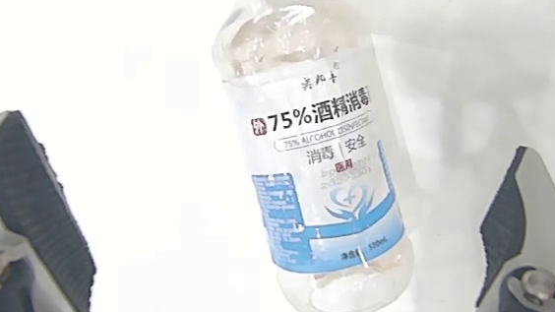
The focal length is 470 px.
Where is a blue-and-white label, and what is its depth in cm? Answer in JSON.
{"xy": [315, 125], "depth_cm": 18.8}
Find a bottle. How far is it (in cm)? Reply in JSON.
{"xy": [297, 64], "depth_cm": 18.4}
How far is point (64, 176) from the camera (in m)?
0.297
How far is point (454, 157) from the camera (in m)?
0.244
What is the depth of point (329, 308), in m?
0.211
